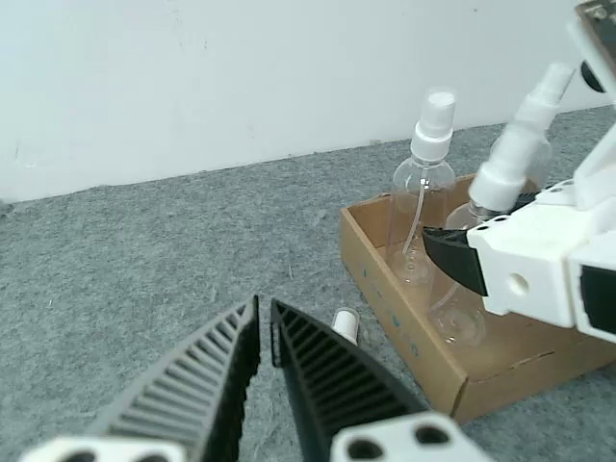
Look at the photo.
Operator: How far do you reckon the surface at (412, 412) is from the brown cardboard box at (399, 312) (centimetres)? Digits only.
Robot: 18.0
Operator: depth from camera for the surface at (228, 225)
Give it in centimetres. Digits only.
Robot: 38.4
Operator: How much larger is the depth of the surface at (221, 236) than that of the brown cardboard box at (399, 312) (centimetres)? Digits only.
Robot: 11.6
